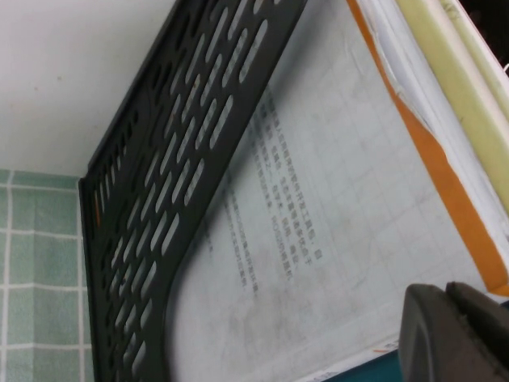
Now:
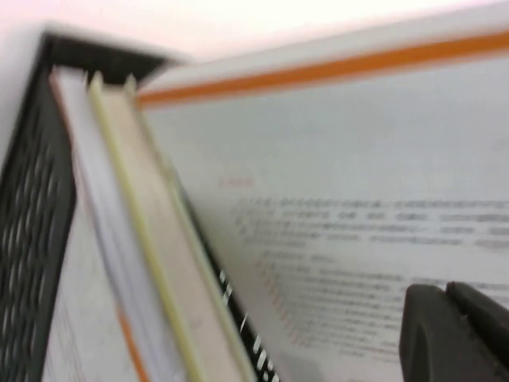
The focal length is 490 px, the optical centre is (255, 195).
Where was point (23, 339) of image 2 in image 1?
[178, 189]
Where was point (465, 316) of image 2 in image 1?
on the gripper
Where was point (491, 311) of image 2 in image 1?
on the gripper
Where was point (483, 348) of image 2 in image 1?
on the gripper
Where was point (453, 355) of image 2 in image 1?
on the gripper
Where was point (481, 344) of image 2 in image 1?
on the gripper
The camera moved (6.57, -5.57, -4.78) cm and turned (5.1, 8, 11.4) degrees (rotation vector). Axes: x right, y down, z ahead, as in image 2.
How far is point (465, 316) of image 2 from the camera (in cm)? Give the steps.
Match in image 1: it moves with the camera, so can't triangulate
Depth by eye: about 9.8 cm
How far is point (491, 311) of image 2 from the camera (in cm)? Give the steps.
Match in image 1: it moves with the camera, so can't triangulate
Depth by eye: about 9.8 cm
